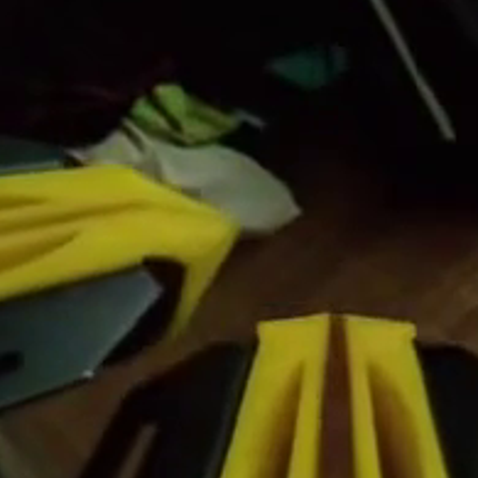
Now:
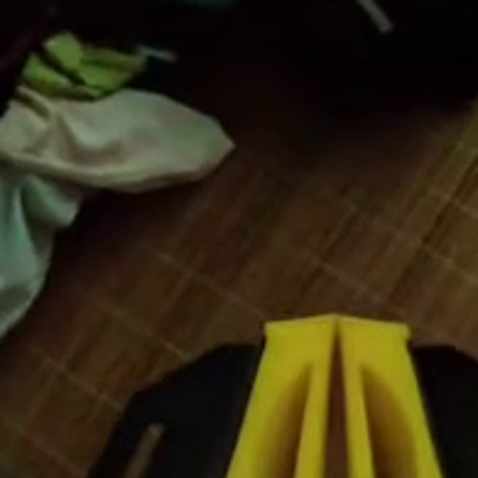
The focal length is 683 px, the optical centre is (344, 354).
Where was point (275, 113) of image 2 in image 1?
[341, 194]
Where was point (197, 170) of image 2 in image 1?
[264, 228]
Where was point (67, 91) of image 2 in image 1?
[165, 134]
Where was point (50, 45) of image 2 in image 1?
[159, 91]
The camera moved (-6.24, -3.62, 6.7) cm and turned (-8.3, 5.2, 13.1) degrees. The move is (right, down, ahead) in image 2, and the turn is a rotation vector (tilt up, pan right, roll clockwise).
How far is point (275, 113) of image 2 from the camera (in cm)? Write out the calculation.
Same point in image 1: (341, 194)
Lens distortion: too large to triangulate
Depth ≈ 81.9 cm
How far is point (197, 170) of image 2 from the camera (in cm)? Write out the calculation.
Same point in image 1: (264, 228)
Lens distortion: too large to triangulate
Depth ≈ 78.3 cm
